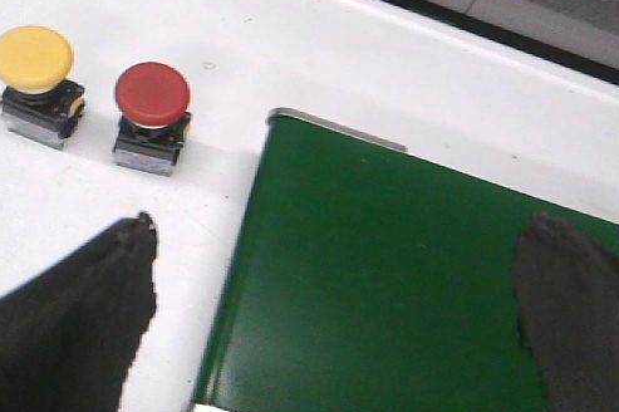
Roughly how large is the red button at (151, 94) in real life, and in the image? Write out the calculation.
Physical size: about 3.6 cm
Endpoints: (116, 94), (188, 94)
Size in pixels = 188 - 116 = 72 px
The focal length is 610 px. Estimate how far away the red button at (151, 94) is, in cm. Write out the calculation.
Depth = focal length * physical size / size in pixels = 610 * 3.6 / 72 = 30.5 cm
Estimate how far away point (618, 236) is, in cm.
36.8
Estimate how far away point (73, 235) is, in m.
0.349
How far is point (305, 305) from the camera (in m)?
0.297
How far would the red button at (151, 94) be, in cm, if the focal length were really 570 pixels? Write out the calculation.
Depth = focal length * physical size / size in pixels = 570 * 3.6 / 72 = 28.5 cm
